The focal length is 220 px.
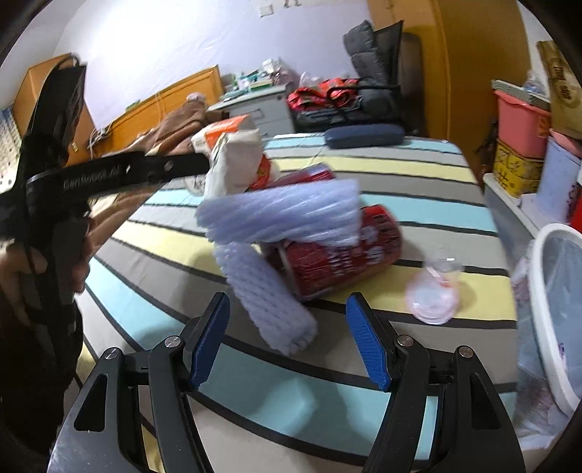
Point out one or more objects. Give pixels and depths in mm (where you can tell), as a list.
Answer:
- clear plastic cup [435, 291]
- red can [342, 250]: 136 mm

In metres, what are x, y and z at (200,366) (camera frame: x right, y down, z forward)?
(-0.031, 0.046, 0.069)

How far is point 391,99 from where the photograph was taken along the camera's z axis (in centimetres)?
65.8

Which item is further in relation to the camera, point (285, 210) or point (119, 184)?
point (285, 210)

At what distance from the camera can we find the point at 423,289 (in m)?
0.146

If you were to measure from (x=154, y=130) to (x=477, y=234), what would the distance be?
1461 millimetres

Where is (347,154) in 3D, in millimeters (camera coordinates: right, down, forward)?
(100, -141, 335)

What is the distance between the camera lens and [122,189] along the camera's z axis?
95 millimetres

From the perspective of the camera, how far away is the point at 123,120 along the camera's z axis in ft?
4.272

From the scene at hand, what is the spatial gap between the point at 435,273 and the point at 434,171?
18.5 cm

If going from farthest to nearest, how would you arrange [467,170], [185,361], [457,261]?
[467,170] → [457,261] → [185,361]

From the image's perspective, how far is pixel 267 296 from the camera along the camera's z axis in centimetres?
13.8

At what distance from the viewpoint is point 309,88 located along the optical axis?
69.4 cm

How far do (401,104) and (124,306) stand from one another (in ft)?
3.258

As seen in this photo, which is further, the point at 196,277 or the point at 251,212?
the point at 196,277

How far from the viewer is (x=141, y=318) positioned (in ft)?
0.607

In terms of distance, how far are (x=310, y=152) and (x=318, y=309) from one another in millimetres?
292

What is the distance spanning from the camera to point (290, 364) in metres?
0.134
